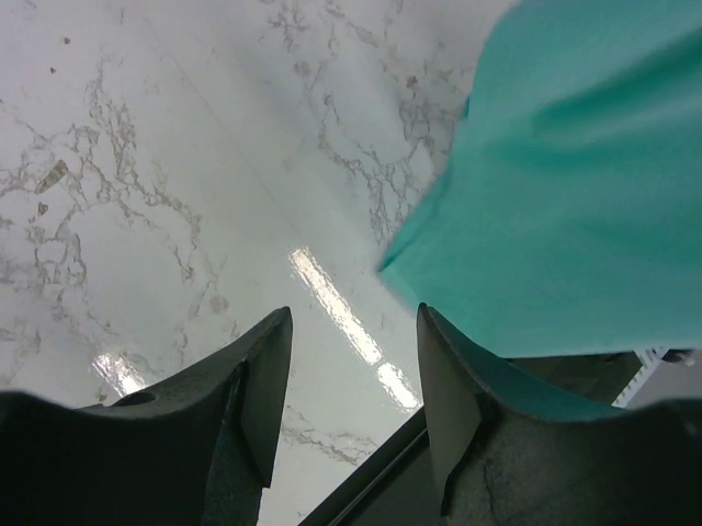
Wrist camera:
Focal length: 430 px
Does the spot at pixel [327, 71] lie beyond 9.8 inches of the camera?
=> Yes
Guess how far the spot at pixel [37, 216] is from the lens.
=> About 0.273 meters
